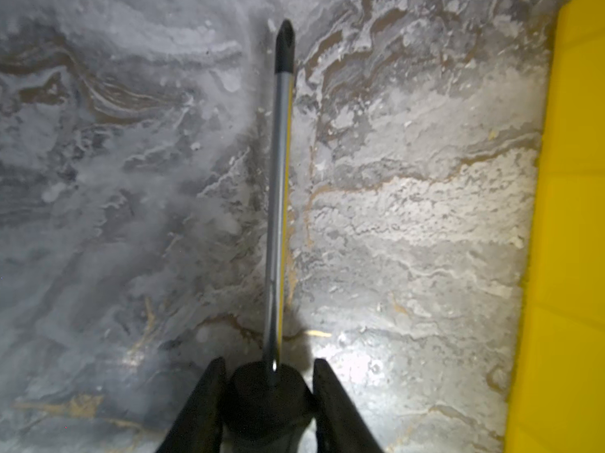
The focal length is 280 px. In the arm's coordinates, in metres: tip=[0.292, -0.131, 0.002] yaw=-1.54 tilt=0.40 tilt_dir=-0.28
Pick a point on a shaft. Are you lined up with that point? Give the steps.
Shaft: pixel (283, 55)
Spot straight below the gripper: (270, 382)
Error right in the picture ~ 0.003 m
Error up in the picture ~ 0.096 m
Picture right, in the arm's axes = (cos(yaw), sin(yaw)) = (cos(-1.54), sin(-1.54)) = (0.031, -1.000)
Picture up, in the arm's axes = (-sin(yaw), cos(yaw)) = (1.000, 0.031)
Move = error right * picture right + error up * picture up = 0.003 * (0.031, -1.000) + 0.096 * (1.000, 0.031) = (0.096, 0.000) m
Goal = tip + move = (0.292, -0.131) + (0.096, 0.000) = (0.388, -0.131) m
Distance to move = sqrt(0.096**2 + 0.000**2) = 0.096 m
Lined up (within 0.02 m)? 0.096 >= 0.02, so no
